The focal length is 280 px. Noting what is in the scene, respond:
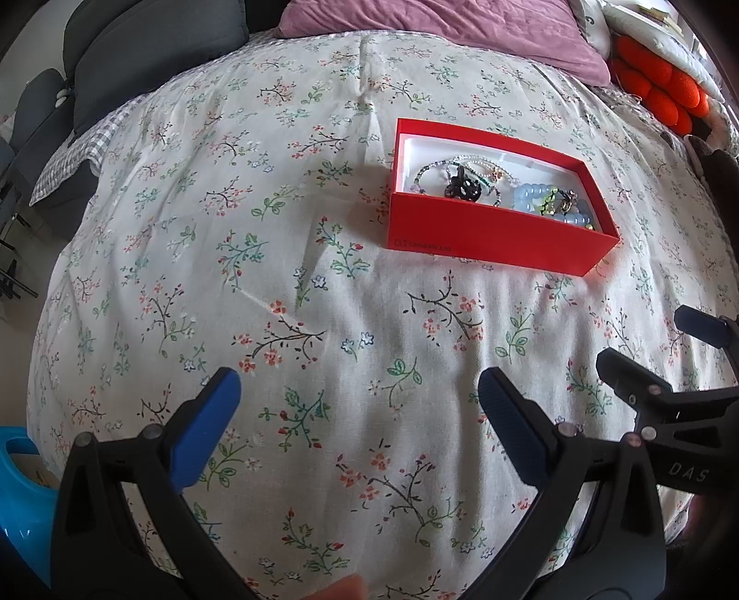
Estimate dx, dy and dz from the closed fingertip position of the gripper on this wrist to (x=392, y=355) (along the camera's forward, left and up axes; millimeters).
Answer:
(41, -22, -5)

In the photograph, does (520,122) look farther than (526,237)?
Yes

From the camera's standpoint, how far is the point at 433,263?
197mm

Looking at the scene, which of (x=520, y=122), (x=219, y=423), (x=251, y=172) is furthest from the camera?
(x=520, y=122)

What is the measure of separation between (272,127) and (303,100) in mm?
73

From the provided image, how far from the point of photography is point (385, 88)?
28.6 cm

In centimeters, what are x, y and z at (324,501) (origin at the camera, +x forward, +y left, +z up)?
(12.8, 1.9, -12.0)

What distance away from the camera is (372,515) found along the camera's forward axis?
4.89 inches

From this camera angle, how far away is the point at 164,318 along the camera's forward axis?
185 millimetres

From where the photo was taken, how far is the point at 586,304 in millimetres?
173

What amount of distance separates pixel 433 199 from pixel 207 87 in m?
0.452

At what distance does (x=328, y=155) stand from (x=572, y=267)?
0.788 feet

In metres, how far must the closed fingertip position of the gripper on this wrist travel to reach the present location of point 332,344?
0.046

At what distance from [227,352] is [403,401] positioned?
0.117m

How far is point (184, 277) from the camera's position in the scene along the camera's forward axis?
202 mm

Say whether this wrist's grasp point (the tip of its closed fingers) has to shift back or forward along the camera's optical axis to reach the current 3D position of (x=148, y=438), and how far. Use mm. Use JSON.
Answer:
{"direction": "back", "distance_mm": 73}

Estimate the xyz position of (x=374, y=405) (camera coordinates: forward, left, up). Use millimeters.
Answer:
(158, -10, -68)

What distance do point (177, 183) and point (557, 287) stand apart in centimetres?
40.3

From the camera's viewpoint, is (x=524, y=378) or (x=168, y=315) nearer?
(x=524, y=378)

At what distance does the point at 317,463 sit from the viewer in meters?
0.139

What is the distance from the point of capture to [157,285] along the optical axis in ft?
0.665

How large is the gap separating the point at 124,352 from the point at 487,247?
300mm

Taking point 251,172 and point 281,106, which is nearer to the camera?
point 251,172

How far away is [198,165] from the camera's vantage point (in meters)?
0.270

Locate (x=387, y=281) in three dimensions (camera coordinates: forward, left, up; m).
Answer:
(0.192, -0.021, 0.006)

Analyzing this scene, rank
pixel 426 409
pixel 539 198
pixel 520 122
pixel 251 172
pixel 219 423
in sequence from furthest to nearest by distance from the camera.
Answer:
pixel 520 122, pixel 251 172, pixel 539 198, pixel 426 409, pixel 219 423

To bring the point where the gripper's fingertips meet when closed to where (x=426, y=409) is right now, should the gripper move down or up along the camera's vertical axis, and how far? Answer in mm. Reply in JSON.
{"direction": "down", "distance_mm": 36}
